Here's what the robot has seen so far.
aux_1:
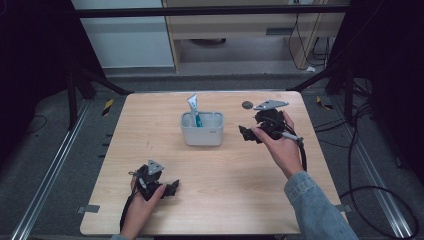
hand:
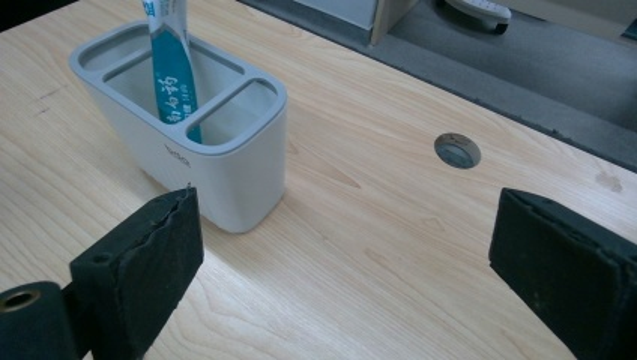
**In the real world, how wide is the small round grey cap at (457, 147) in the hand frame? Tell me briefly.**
Probably around 4.9 cm.

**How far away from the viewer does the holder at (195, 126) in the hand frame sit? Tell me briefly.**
21.0 cm or so.

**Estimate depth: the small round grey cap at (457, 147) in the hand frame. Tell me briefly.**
About 35.0 cm.

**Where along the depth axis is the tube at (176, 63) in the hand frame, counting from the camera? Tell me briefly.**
Looks like 22.0 cm.

